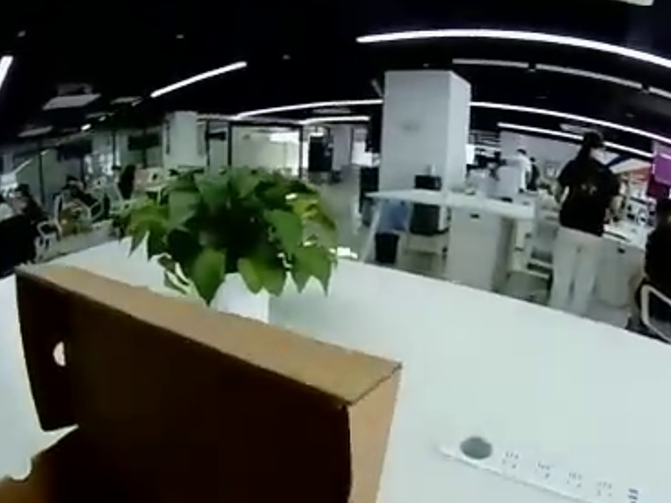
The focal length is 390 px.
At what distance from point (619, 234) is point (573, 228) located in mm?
646

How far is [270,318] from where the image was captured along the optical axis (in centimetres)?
74.6

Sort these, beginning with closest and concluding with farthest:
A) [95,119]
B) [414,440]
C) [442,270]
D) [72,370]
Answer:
[72,370] → [414,440] → [442,270] → [95,119]

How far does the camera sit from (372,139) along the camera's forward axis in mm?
5953

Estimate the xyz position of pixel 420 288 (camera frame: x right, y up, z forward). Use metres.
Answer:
(0.210, -0.090, 0.937)

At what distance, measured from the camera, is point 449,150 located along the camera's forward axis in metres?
5.274

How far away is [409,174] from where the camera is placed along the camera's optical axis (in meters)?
5.534

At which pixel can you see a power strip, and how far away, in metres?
(547,474), 0.331 metres

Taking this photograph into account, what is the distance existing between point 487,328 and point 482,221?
8.013ft

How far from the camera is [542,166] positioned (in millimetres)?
5704

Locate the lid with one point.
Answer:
(188, 405)

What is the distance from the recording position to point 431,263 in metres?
3.994

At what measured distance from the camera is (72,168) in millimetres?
5195

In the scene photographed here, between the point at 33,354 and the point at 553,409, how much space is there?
2.024ft

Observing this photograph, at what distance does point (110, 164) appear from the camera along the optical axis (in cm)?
564.4

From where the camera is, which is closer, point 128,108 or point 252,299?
point 252,299

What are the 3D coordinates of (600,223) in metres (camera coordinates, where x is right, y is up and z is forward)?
(1.799, 0.284, 2.205)

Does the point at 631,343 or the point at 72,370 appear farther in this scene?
the point at 631,343

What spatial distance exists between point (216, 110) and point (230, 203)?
6615mm
